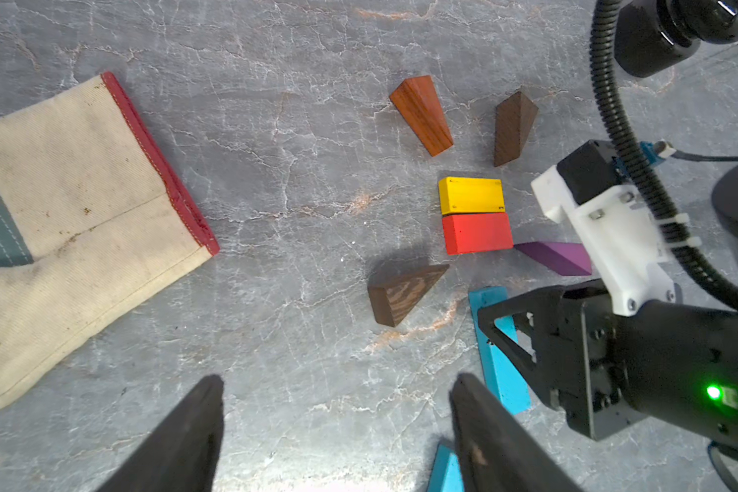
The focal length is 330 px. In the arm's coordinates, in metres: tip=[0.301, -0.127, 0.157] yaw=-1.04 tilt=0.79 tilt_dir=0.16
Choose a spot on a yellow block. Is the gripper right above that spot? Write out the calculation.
Yellow block: at (467, 194)
Going straight down, the gripper lands at: (257, 338)
Gap right in the image ≈ 0.171 m
Gap up in the image ≈ 0.105 m
Image right, in the arm's axes = (cos(yaw), sin(yaw)) = (cos(-1.04), sin(-1.04)) = (0.506, -0.862)
Image up, in the arm's axes = (-sin(yaw), cos(yaw)) = (0.862, 0.506)
Move = gap right · image right + gap up · image up = 0.171 · (0.506, -0.862) + 0.105 · (0.862, 0.506) = (0.177, -0.094) m
Target = tip + move = (0.301, -0.127) + (0.177, -0.094) = (0.478, -0.221) m
Distance to move = √(0.177² + (-0.094)²) = 0.200 m
Lined up (within 0.02 m)? 0.200 ≥ 0.02, so no
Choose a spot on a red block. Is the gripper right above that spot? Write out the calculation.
Red block: at (474, 231)
Going straight down, the gripper lands at: (257, 338)
Gap right in the image ≈ 0.174 m
Gap up in the image ≈ 0.075 m
Image right, in the arm's axes = (cos(yaw), sin(yaw)) = (cos(-1.04), sin(-1.04)) = (0.506, -0.862)
Image up, in the arm's axes = (-sin(yaw), cos(yaw)) = (0.862, 0.506)
Move = gap right · image right + gap up · image up = 0.174 · (0.506, -0.862) + 0.075 · (0.862, 0.506) = (0.153, -0.112) m
Target = tip + move = (0.301, -0.127) + (0.153, -0.112) = (0.454, -0.239) m
Distance to move = √(0.153² + (-0.112)²) = 0.190 m
Lined up (within 0.02 m)? 0.190 ≥ 0.02, so no
